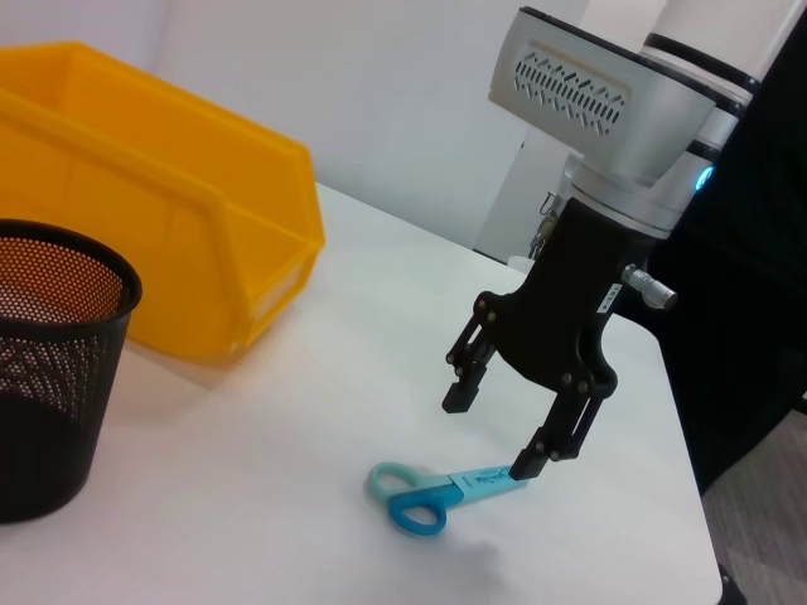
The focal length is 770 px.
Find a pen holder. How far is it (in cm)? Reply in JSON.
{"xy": [51, 366], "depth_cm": 29.5}
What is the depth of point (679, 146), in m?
0.317
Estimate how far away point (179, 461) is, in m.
0.396
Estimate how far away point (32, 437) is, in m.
0.308
